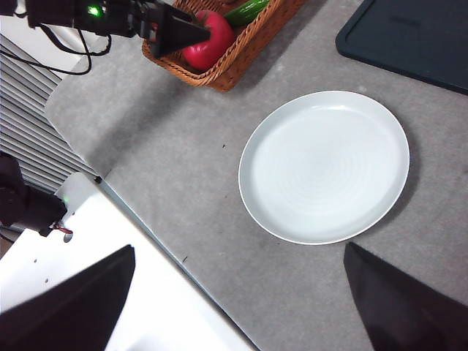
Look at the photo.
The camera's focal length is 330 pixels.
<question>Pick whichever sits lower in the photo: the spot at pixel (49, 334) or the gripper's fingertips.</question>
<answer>In the photo, the spot at pixel (49, 334) appears lower than the gripper's fingertips.</answer>
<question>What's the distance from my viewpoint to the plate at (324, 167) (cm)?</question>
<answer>It's about 36.9cm away.</answer>
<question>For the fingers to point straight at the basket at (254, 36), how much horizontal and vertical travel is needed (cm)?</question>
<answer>Roughly 2.0cm to the right and 8.4cm up.</answer>
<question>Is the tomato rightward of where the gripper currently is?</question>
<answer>No</answer>
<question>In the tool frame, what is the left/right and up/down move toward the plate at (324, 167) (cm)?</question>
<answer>Move the gripper 9.4cm to the right and 5.5cm down.</answer>
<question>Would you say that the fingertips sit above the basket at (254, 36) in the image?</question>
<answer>No.</answer>
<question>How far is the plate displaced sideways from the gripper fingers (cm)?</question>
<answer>Should be 9.4cm to the right.</answer>
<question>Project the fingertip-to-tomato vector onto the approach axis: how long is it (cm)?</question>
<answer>Looks like 40.1cm.</answer>
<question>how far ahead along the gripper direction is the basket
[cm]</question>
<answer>38.8cm in the pointing direction.</answer>
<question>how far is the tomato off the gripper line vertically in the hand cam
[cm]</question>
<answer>Roughly 6.0cm up.</answer>
